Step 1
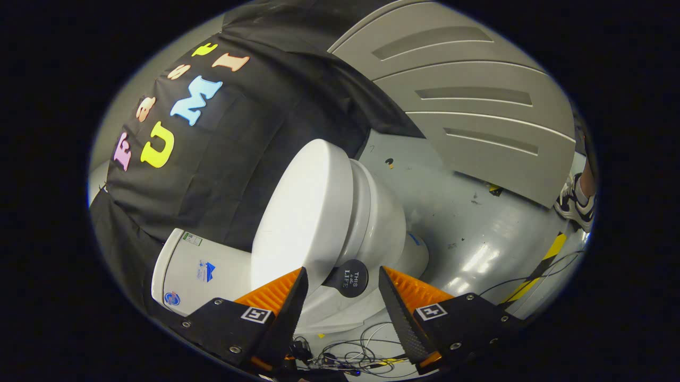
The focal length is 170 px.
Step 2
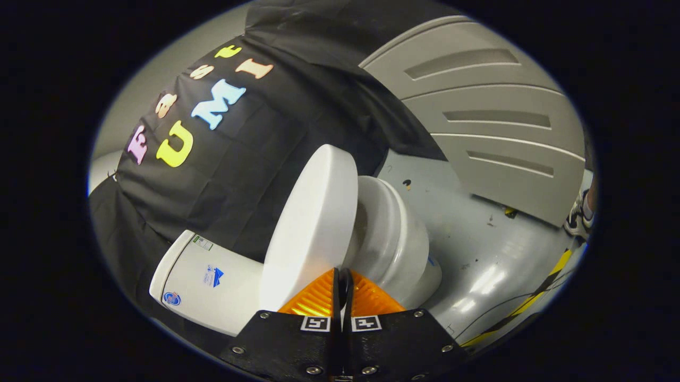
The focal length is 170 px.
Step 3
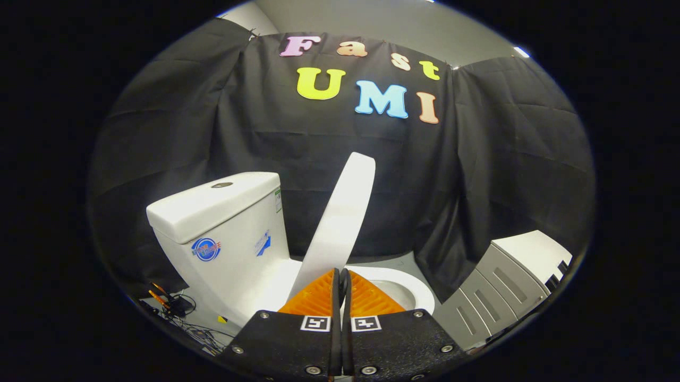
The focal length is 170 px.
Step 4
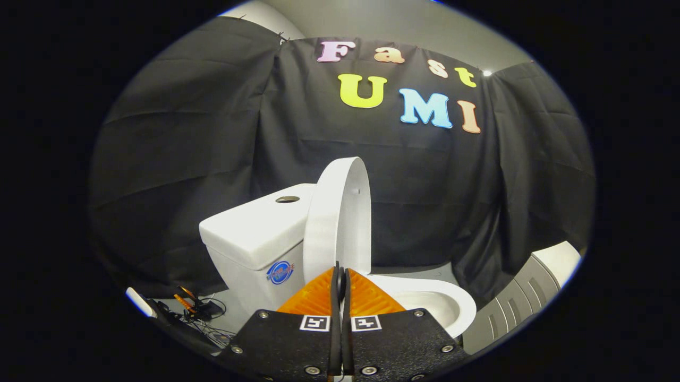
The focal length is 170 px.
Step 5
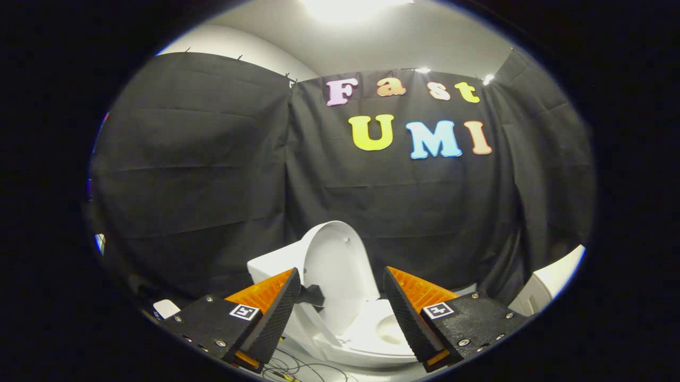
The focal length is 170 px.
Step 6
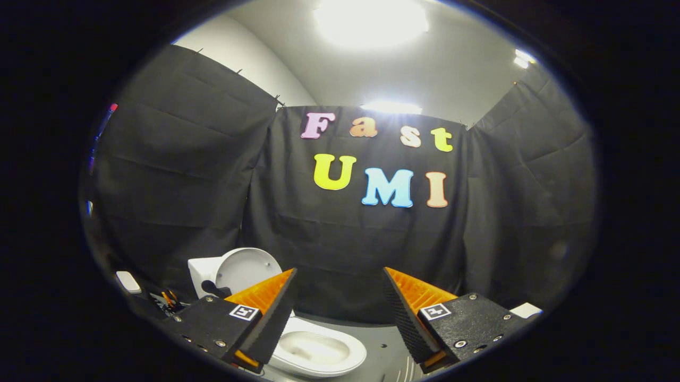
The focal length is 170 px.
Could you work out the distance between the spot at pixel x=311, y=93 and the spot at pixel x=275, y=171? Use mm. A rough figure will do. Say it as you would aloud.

one thousand nine hundred sixty-one millimetres

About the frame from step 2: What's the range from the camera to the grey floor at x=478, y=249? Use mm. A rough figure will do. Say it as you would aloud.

four hundred thirty-one millimetres

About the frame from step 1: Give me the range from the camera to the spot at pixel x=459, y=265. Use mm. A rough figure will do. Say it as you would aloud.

four hundred twenty-five millimetres

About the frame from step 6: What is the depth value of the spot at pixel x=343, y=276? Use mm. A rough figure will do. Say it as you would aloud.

one thousand sixty-seven millimetres

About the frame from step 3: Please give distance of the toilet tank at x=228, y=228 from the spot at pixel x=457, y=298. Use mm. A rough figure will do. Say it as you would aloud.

eight hundred eighty-seven millimetres

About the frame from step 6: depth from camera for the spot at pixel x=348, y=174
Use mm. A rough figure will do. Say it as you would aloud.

one thousand two hundred one millimetres

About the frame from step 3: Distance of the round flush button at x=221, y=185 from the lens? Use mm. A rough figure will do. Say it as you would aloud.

three hundred three millimetres

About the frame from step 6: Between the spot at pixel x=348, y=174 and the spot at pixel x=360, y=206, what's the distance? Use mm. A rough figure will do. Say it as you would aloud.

two hundred seventy-one millimetres

